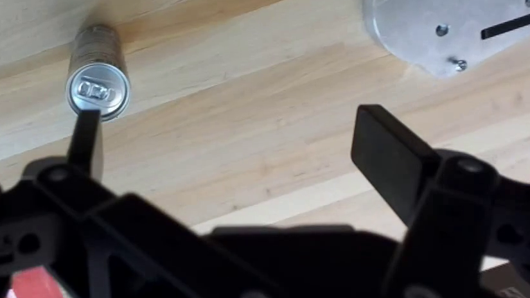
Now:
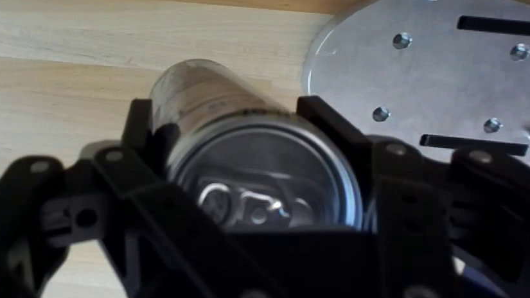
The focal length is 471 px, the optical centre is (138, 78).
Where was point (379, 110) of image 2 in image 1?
[439, 27]
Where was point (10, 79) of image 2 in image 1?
[133, 134]
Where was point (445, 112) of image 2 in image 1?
[491, 6]
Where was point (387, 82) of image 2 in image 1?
[436, 3]
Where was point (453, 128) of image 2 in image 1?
[502, 15]
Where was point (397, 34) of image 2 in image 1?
out of view
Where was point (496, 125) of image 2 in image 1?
out of view
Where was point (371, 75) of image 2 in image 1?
[422, 3]
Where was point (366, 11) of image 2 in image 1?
out of view
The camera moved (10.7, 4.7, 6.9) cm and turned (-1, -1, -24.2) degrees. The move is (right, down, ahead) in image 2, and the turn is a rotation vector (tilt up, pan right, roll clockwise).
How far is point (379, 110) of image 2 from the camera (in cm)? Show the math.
Same point in image 1: (439, 27)
Lens distortion: small
With the camera's turn undone = (439, 27) rotated by (1, 1, 24.2) degrees = (446, 149)
Disparity in x = 446 - 379 = 67 px
Pixels from centre = 446 - 138 = 308 px
Depth = (focal length × move right - pixels from centre × move ahead) / disparity = (471 × 10.7 - 308 × 6.9) / 67 = (5039.7 - 2125.2) / 67 = 2914.5 / 67 = 43.5 cm
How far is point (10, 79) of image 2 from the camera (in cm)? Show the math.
Same point in image 1: (133, 134)
Lens distortion: small
With the camera's turn undone = (133, 134) rotated by (1, 1, 24.2) degrees = (120, 121)
Disparity in x = 120 - 10 = 110 px
Pixels from centre = 120 - 138 = -18 px
Depth = (focal length × move right - pixels from centre × move ahead) / disparity = (471 × 10.7 - (-18) × 6.9) / 110 = (5039.7 - (-124.2)) / 110 = 5163.9 / 110 = 46.9 cm
